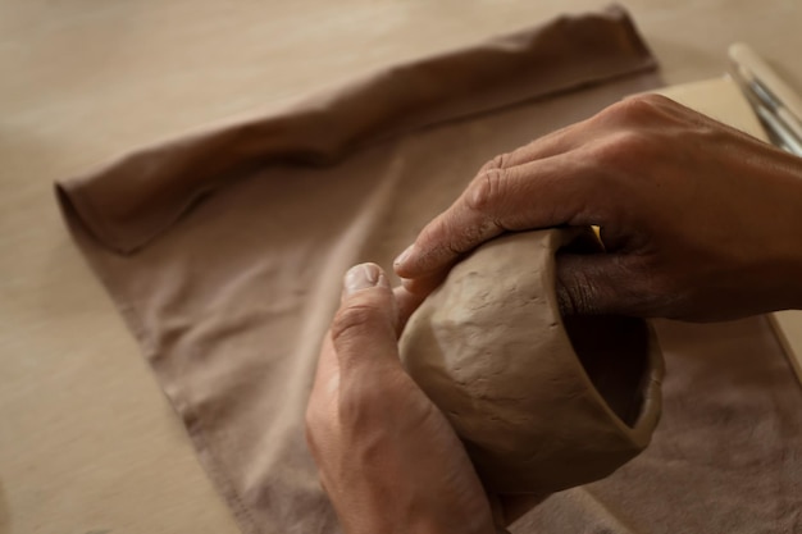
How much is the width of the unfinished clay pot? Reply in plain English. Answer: Around 98 mm, I'd say.
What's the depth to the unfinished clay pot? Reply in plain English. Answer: I'd say 443 mm.
